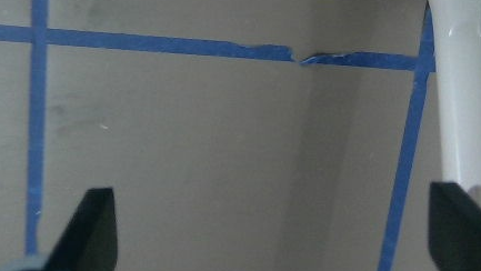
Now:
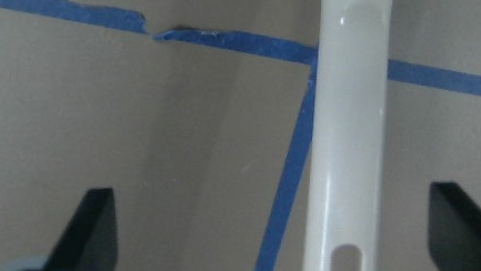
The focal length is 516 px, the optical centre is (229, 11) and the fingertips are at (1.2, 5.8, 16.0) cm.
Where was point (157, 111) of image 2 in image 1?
[304, 118]
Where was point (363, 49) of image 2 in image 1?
[467, 55]
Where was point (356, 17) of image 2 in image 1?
[459, 33]
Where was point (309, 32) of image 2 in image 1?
[411, 47]
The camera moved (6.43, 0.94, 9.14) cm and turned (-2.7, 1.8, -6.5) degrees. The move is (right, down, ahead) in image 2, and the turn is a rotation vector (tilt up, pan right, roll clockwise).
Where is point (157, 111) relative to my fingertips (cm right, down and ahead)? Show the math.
Same point in image 1: (304, 118)
Lens distortion: small
Without the rotation = (304, 118) rotated by (2.7, -1.8, 6.5) degrees = (276, 99)
Parallax in x = 276 − 157 = 119 px
Pixels from centre = 276 − 229 = 47 px
Depth = (focal length × move right − pixels from centre × move ahead) ÷ parallax = (516 × 6.43 − 47 × 9.14) ÷ 119 = (3317.88 − 429.58) ÷ 119 = 2888.3 ÷ 119 = 24.3 cm
Right of the camera = (x − centre x) × depth ÷ focal length = (157 − 229) × 24.3 ÷ 516 = -3.4 cm
Down from the camera = (y − centre y) × depth ÷ focal length = (111 − 11) × 24.3 ÷ 516 = 4.7 cm
Offset = (right, down, depth) − fingertips = (-3.4, 4.7, 24.3) − (1.2, 5.8, 16.0) = (-4.6, -1.1, 8.3) cm
Is that point where the fingertips would close? no
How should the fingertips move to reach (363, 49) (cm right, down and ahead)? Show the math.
Same point in image 1: (467, 55)
Lens distortion: small
Without the rotation = (467, 55) rotated by (2.7, -1.8, 6.5) degrees = (442, 55)
Parallax in x = 442 − 363 = 79 px
Pixels from centre = 442 − 229 = 213 px
Depth = (focal length × move right − pixels from centre × move ahead) ÷ parallax = (516 × 6.43 − 213 × 9.14) ÷ 79 = (3317.88 − 1946.82) ÷ 79 = 1371.06 ÷ 79 = 17.4 cm
Right of the camera = (x − centre x) × depth ÷ focal length = (363 − 229) × 17.4 ÷ 516 = 4.5 cm
Down from the camera = (y − centre y) × depth ÷ focal length = (49 − 11) × 17.4 ÷ 516 = 1.3 cm
Offset = (right, down, depth) − fingertips = (4.5, 1.3, 17.4) − (1.2, 5.8, 16.0) = (3.3, -4.5, 1.4) cm
Is that point where the fingertips would close? no
